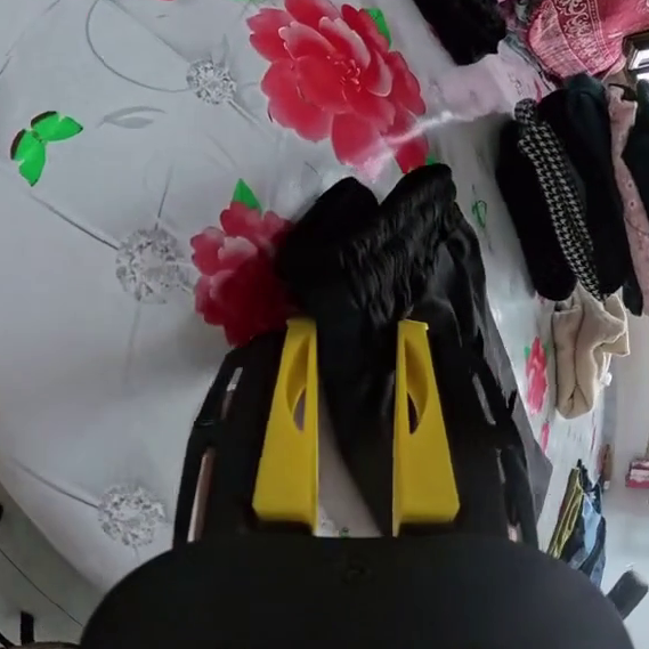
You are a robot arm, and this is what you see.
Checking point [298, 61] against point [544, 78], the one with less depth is point [298, 61].
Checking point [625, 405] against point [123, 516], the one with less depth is point [123, 516].
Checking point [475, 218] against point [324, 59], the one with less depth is point [324, 59].
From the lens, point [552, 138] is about 366 millimetres away.
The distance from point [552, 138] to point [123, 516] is 653 millimetres.
